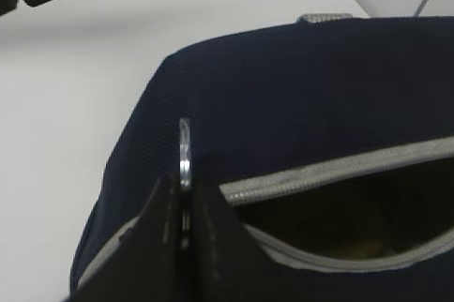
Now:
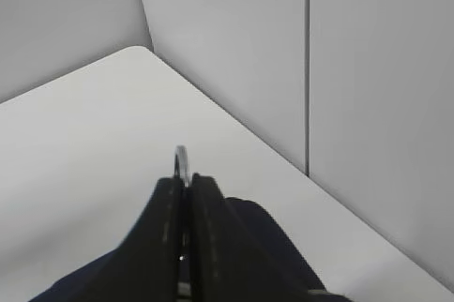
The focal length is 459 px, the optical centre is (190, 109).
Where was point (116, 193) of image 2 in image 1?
[213, 19]
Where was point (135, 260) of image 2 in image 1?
on the gripper
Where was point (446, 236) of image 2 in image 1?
out of view
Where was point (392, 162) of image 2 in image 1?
out of view
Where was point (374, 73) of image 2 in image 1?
out of view
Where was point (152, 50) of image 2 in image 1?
out of view
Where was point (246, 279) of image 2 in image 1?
on the gripper
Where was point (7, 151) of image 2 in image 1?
out of view
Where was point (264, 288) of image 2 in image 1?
on the gripper
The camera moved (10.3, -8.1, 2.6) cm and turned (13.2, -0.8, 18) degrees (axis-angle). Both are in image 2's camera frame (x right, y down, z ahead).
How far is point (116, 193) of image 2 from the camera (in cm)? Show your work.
Match in image 1: (213, 19)
Lens distortion: small
Corrected for the turn = (213, 19) rotated by (-13.2, 0.8, -18) degrees = (207, 121)
Disparity in x = 207 - 116 = 91 px
Pixels from centre = 207 - 190 = 17 px
Depth = (focal length * move right - pixels from centre * move ahead) / disparity = (459 * 10.3 - 17 * 2.6) / 91 = (4727.7 - 44.2) / 91 = 4683.5 / 91 = 51.5 cm
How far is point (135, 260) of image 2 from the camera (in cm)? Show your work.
Match in image 1: it moves with the camera, so can't triangulate
Depth ~ 7.9 cm
